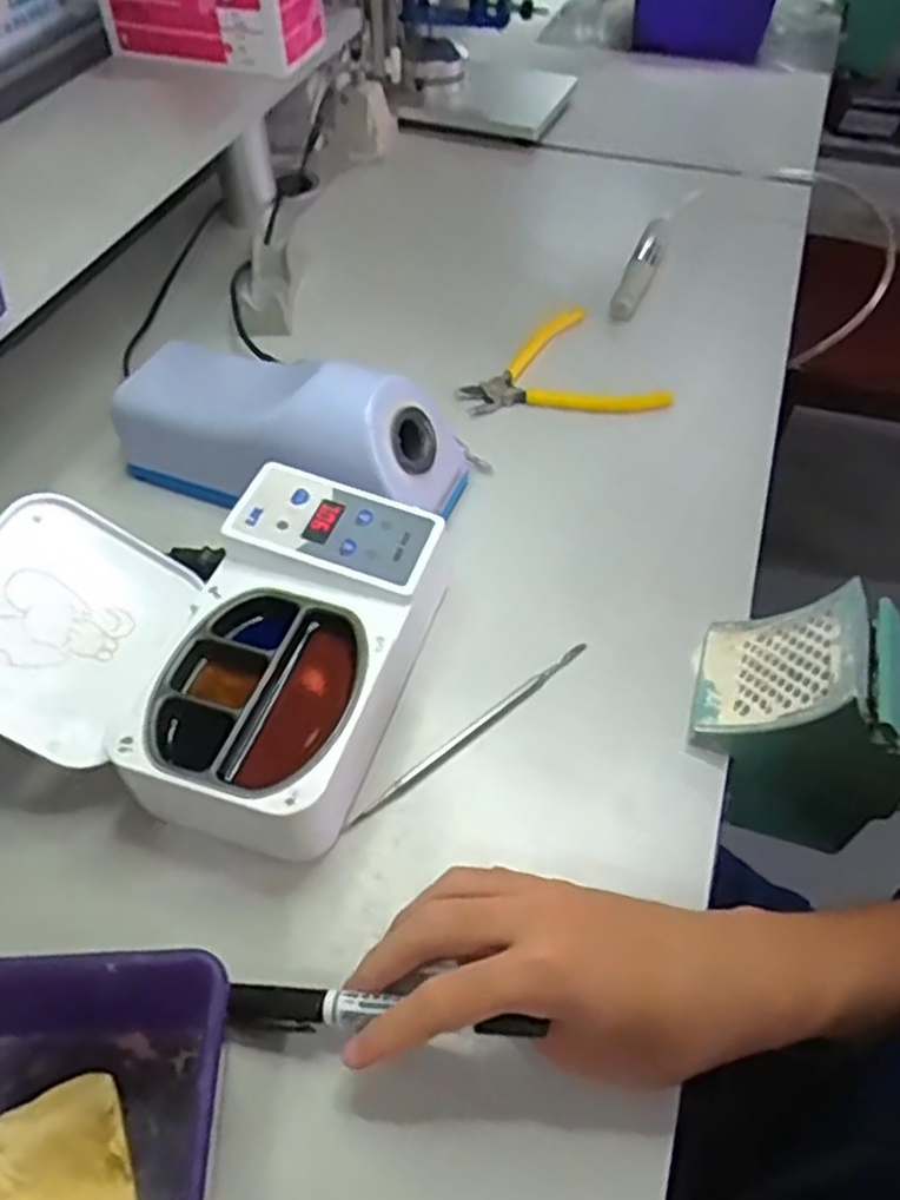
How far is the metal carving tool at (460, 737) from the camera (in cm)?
44.0
